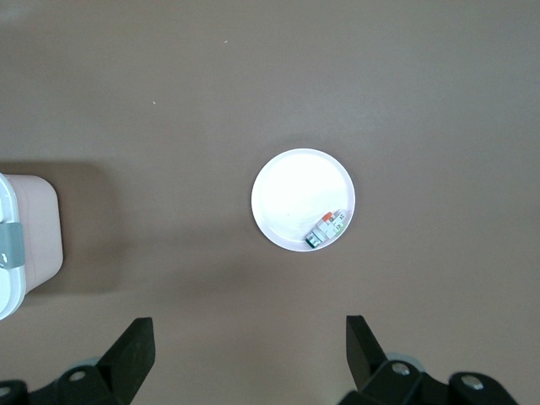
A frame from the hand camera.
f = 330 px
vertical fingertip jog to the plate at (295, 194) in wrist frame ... Up: 0.027 m.
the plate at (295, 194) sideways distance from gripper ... Right: 0.058 m.
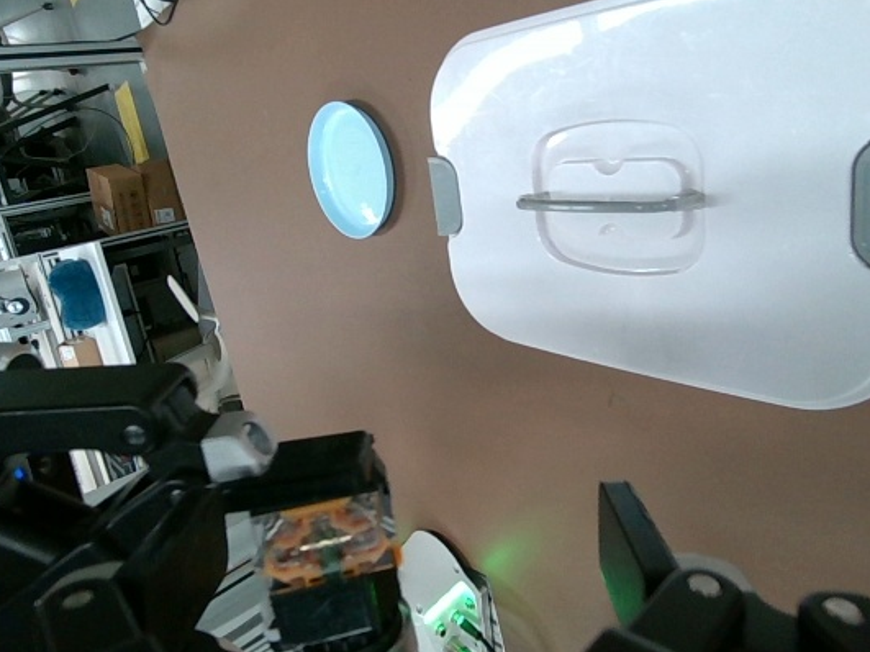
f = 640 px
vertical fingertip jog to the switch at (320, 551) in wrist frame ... Down: 0.016 m.
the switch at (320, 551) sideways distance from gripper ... Left: 0.024 m.
